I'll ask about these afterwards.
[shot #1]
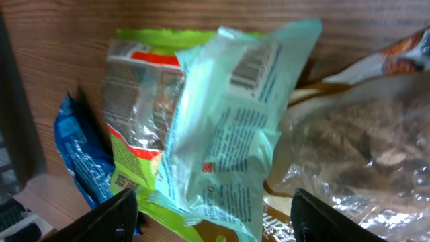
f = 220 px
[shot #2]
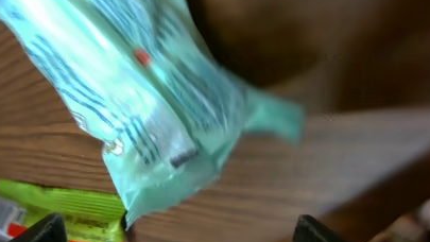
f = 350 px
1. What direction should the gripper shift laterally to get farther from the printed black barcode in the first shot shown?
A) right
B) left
A) right
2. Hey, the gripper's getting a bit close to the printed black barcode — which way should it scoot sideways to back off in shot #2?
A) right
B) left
A) right
